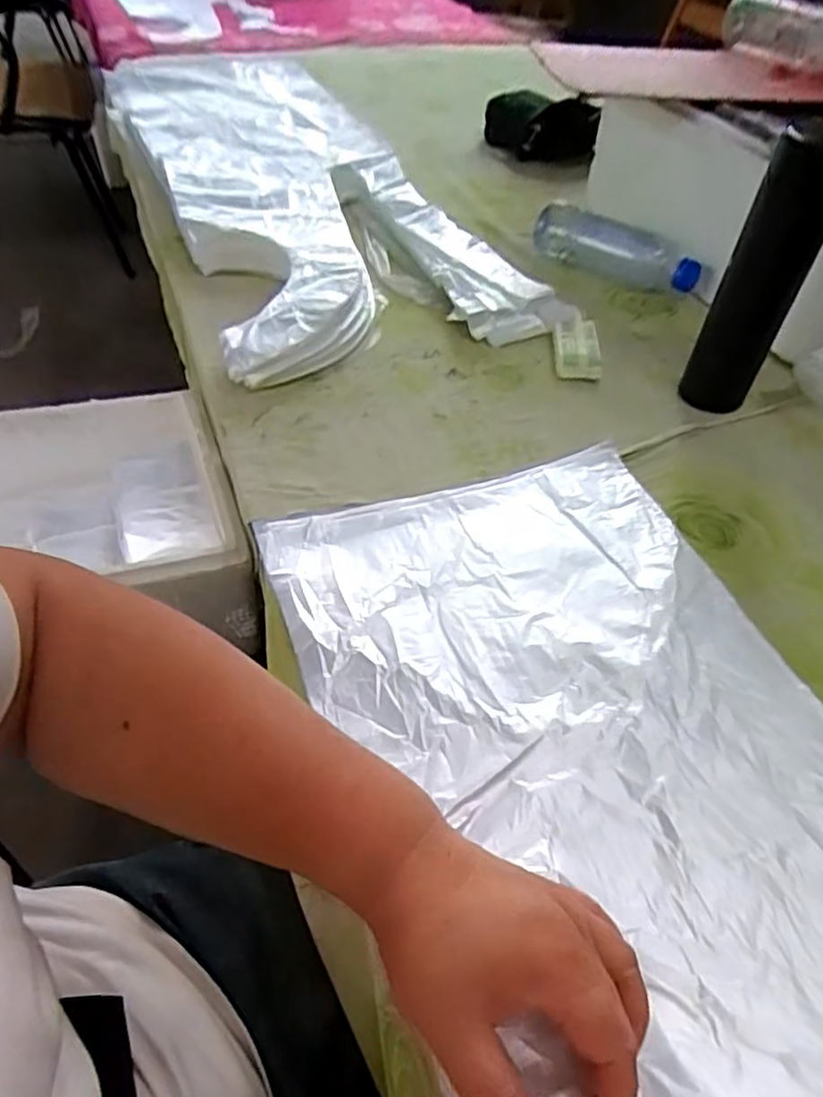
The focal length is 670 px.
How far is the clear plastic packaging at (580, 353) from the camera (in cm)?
70.2
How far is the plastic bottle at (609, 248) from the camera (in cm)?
82.8
